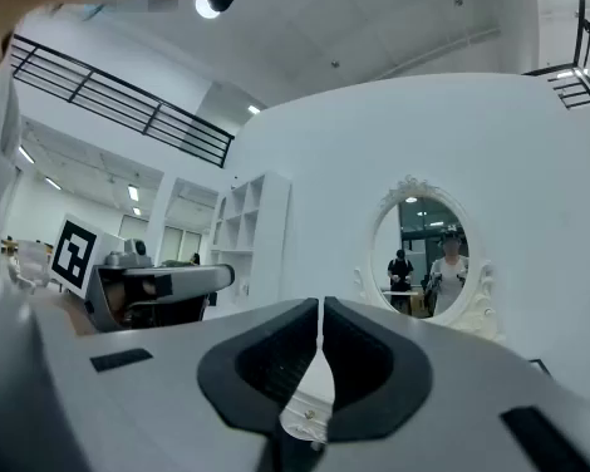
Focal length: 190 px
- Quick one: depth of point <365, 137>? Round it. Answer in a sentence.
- The z-distance from the camera to point <365, 137> is 104 centimeters.
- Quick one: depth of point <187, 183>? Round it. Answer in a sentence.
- The z-distance from the camera to point <187, 183> is 301 centimeters.
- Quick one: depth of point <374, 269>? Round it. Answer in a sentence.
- The z-distance from the camera to point <374, 269> is 90 centimeters.
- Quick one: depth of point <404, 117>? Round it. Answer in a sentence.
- The z-distance from the camera to point <404, 117> is 84 centimeters.
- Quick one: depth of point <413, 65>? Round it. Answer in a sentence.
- The z-distance from the camera to point <413, 65> is 269 centimeters.
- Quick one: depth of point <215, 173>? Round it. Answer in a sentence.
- The z-distance from the camera to point <215, 173> is 316 centimeters.
